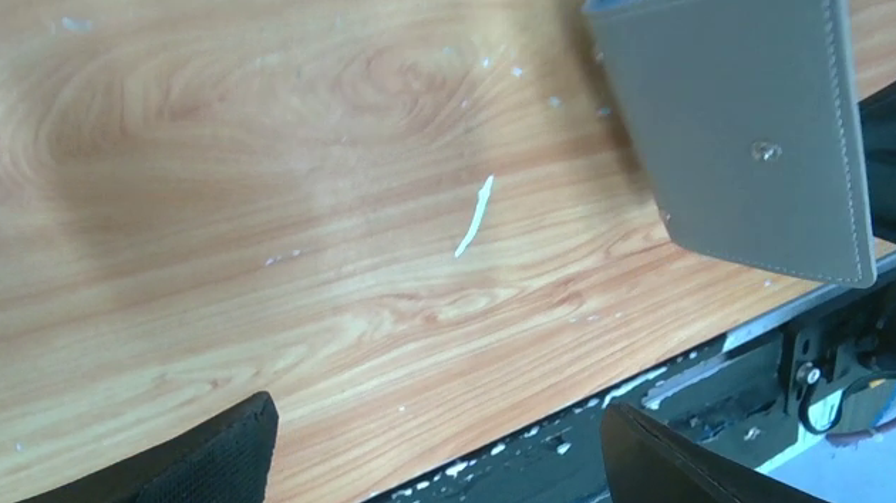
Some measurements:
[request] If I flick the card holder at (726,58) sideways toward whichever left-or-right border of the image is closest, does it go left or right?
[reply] right
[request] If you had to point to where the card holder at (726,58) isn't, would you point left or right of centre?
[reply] left
